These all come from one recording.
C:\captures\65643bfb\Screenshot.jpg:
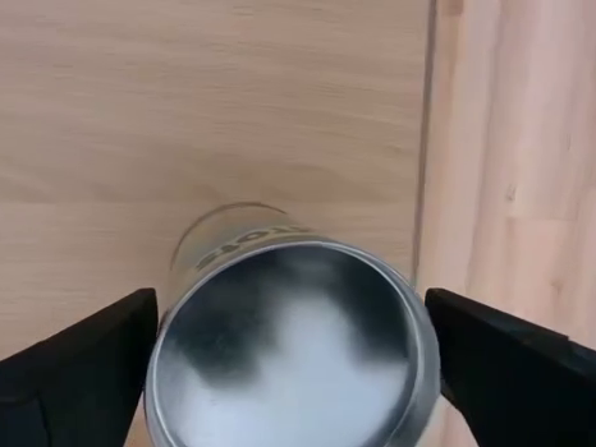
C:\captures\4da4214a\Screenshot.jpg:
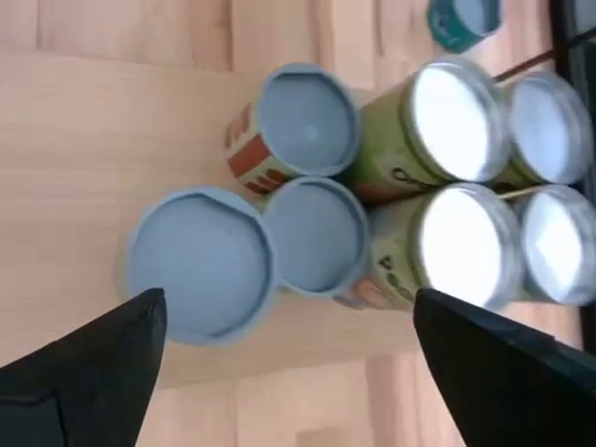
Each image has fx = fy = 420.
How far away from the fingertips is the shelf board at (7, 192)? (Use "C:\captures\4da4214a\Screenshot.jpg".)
186 millimetres

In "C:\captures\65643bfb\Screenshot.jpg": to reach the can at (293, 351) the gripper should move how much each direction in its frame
left 2 millimetres, then down 5 millimetres, then back 14 millimetres

